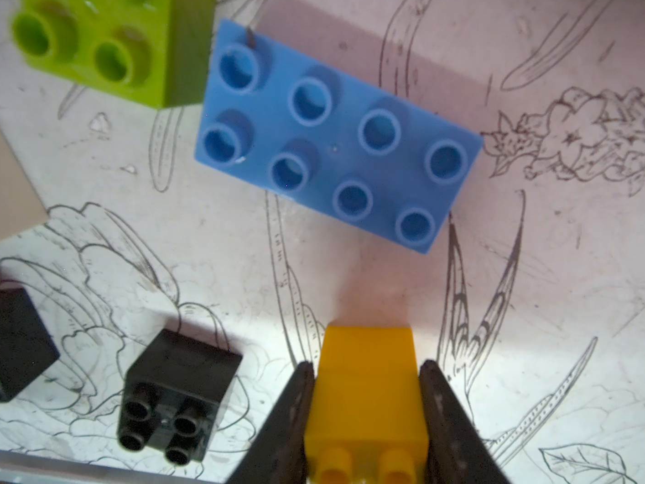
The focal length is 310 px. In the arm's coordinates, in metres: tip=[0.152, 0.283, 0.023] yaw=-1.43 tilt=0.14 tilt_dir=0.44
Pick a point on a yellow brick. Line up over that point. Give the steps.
Yellow brick: pixel (365, 392)
Where the gripper would land: (367, 380)
Gap right in the image ≈ 0.000 m
Gap up in the image ≈ 0.004 m
Image right, in the arm's axes = (cos(yaw), sin(yaw)) = (cos(-1.43), sin(-1.43)) = (0.140, -0.990)
Image up, in the arm's axes = (-sin(yaw), cos(yaw)) = (0.990, 0.140)
Move = gap right × image right + gap up × image up = 0.000 × (0.140, -0.990) + 0.004 × (0.990, 0.140) = (0.004, 0.001) m
New position = tip + move = (0.152, 0.283) + (0.004, 0.001) = (0.156, 0.284) m
Distance to move = √(0.004² + 0.001²) = 0.004 m
Already lined up (within 0.02 m)? 0.004 < 0.02, so yes
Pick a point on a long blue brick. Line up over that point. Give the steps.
Long blue brick: pixel (339, 141)
Where the gripper would land: (367, 380)
Gap right in the image ≈ -0.008 m
Gap up in the image ≈ 0.068 m
Image right, in the arm's axes = (cos(yaw), sin(yaw)) = (cos(-1.43), sin(-1.43)) = (0.140, -0.990)
Image up, in the arm's axes = (-sin(yaw), cos(yaw)) = (0.990, 0.140)
Move = gap right × image right + gap up × image up = -0.008 × (0.140, -0.990) + 0.068 × (0.990, 0.140) = (0.066, 0.017) m
New position = tip + move = (0.152, 0.283) + (0.066, 0.017) = (0.218, 0.300) m
Distance to move = √(0.066² + 0.017²) = 0.068 m
Already lined up (within 0.02 m)? 0.068 ≥ 0.02, so no
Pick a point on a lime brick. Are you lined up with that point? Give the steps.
Lime brick: pixel (111, 18)
Where the gripper would land: (367, 380)
Gap right in the image ≈ -0.055 m
Gap up in the image ≈ 0.092 m
Image right, in the arm's axes = (cos(yaw), sin(yaw)) = (cos(-1.43), sin(-1.43)) = (0.140, -0.990)
Image up, in the arm's axes = (-sin(yaw), cos(yaw)) = (0.990, 0.140)
Move = gap right × image right + gap up × image up = -0.055 × (0.140, -0.990) + 0.092 × (0.990, 0.140) = (0.083, 0.067) m
New position = tip + move = (0.152, 0.283) + (0.083, 0.067) = (0.235, 0.350) m
Distance to move = √(0.083² + 0.067²) = 0.107 m
Lined up (within 0.02 m)? 0.107 ≥ 0.02, so no
